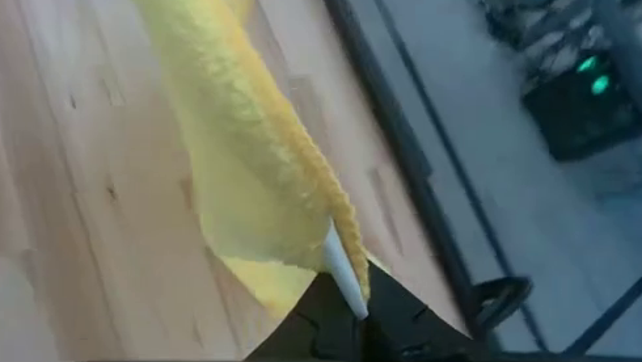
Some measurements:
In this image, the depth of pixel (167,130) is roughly 14 inches.
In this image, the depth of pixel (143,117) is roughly 13 inches.
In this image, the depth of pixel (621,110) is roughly 91 inches.
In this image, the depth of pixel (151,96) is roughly 14 inches.
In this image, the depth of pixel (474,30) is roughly 105 inches.
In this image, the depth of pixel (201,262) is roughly 13 inches.
